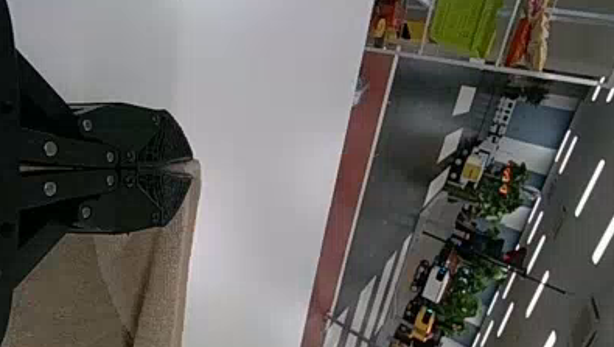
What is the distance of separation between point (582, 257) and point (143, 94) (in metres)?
7.61

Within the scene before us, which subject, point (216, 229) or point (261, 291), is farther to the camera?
point (261, 291)

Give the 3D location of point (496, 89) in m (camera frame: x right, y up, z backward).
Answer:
(6.291, 2.793, -11.158)

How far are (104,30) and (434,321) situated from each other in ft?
35.93

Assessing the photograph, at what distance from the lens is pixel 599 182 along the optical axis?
21.732ft

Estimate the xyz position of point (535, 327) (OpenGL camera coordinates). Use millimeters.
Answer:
(4569, -3081, -6790)

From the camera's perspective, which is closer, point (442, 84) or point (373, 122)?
point (373, 122)

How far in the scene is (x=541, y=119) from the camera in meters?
12.21

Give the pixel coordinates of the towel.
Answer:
(170,269)

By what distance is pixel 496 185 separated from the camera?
27.969ft

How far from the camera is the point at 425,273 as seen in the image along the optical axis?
8.52 meters

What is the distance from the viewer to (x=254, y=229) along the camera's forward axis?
478 mm

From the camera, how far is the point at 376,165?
3464 mm

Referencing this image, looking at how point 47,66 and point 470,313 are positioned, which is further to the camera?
point 470,313

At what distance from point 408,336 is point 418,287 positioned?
4.436ft

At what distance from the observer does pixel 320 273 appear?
10.230 ft

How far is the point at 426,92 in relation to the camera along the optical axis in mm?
4185

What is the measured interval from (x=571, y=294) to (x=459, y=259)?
21.023 feet
